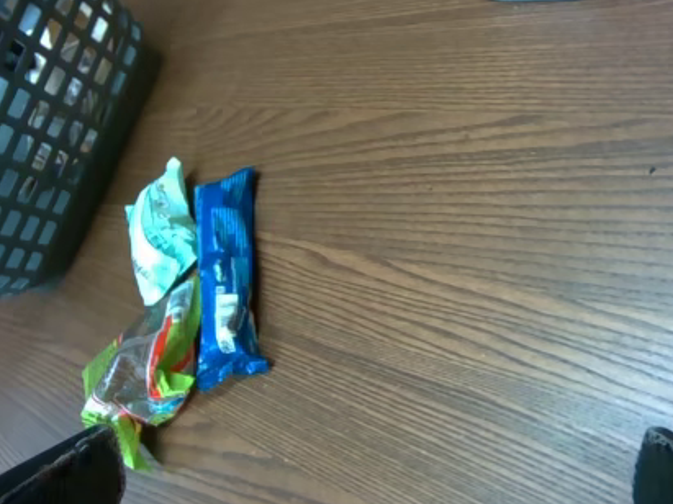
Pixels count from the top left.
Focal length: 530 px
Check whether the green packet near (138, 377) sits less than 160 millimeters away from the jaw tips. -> no
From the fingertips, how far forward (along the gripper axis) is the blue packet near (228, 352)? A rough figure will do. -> 26 centimeters
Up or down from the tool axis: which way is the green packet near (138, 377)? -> down
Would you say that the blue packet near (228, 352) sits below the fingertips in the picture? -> no
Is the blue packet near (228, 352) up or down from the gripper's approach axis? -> down
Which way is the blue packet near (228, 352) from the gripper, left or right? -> left
